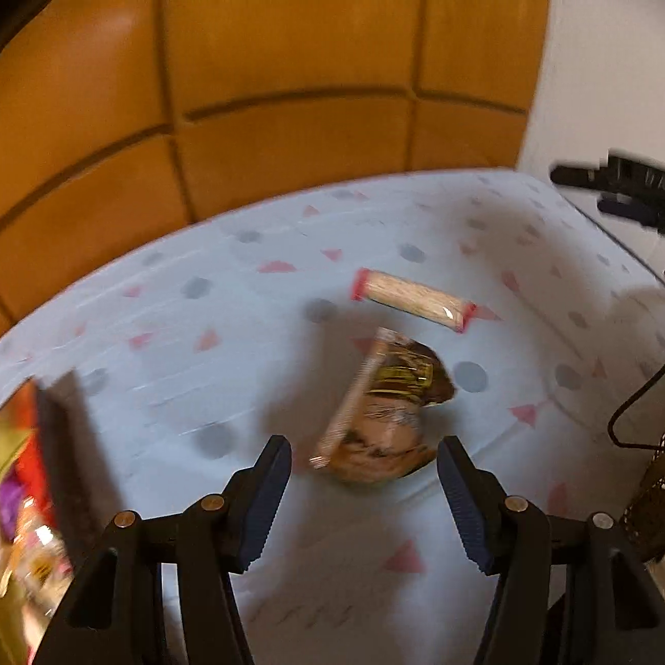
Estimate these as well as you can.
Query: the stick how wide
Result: 1.2 in.
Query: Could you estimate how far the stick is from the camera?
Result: 10.7 in.
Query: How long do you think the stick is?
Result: 4.6 in.
